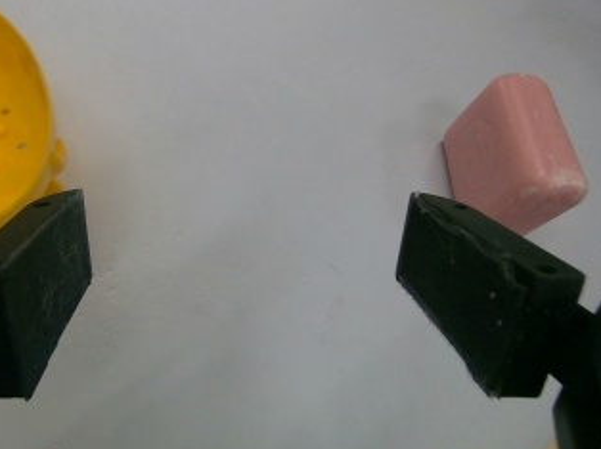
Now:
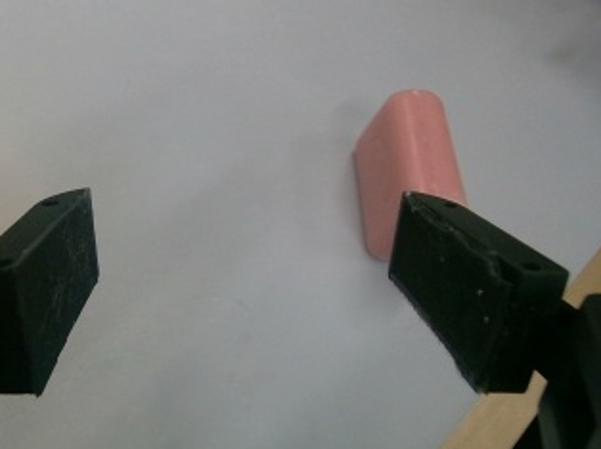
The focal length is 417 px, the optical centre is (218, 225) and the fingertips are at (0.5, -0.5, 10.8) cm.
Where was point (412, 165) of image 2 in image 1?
[524, 137]
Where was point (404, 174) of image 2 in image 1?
[516, 147]
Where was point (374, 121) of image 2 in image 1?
[471, 106]
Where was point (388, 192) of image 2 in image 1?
[493, 168]
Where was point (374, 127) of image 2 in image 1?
[471, 111]
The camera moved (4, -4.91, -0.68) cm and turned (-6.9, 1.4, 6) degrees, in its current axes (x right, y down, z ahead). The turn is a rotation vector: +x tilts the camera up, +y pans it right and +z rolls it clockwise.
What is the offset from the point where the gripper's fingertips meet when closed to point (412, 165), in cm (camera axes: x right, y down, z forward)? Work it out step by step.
Match in image 1: (524, 137)
Lens distortion: small
With the camera's turn undone = (524, 137) rotated by (6.9, -1.4, -6) degrees = (506, 53)
Shift in y = 53 − 165 = -112 px
Pixels from centre = 53 − 225 = -172 px
Depth = (focal length × move down − pixels from centre × move ahead) / shift = (417 × (-4.91) − (-172) × (-0.68)) / (-112) = (-2047.47 − 116.96) / (-112) = -2164.43 / (-112) = 19.3 cm
Right of the camera = (x − centre x) × depth / focal length = (412 − 218) × 19.3 / 417 = 9.0 cm
Down from the camera = (y − centre y) × depth / focal length = (165 − 225) × 19.3 / 417 = -2.8 cm
Offset = (right, down, depth) − fingertips = (9.0, -2.8, 19.3) − (0.5, -0.5, 10.8) = (8.5, -2.3, 8.5) cm
Between the fingers? no
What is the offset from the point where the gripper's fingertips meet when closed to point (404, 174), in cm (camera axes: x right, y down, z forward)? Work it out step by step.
Match in image 1: (516, 147)
Lens distortion: small
With the camera's turn undone = (516, 147) rotated by (6.9, -1.4, -6) degrees = (498, 64)
Shift in y = 64 − 174 = -110 px
Pixels from centre = 64 − 225 = -161 px
Depth = (focal length × move down − pixels from centre × move ahead) / shift = (417 × (-4.91) − (-161) × (-0.68)) / (-110) = (-2047.47 − 109.48) / (-110) = -2156.95 / (-110) = 19.6 cm
Right of the camera = (x − centre x) × depth / focal length = (404 − 218) × 19.6 / 417 = 8.7 cm
Down from the camera = (y − centre y) × depth / focal length = (174 − 225) × 19.6 / 417 = -2.4 cm
Offset = (right, down, depth) − fingertips = (8.7, -2.4, 19.6) − (0.5, -0.5, 10.8) = (8.2, -1.9, 8.8) cm
Between the fingers? no
